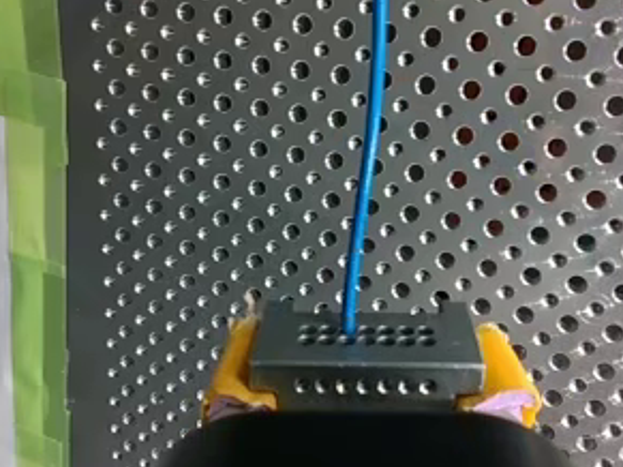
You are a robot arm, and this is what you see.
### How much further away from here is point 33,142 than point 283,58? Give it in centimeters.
6.6 centimeters

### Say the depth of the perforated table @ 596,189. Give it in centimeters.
27.4 centimeters

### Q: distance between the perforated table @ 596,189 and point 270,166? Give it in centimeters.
15.4 centimeters

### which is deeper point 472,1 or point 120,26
point 120,26

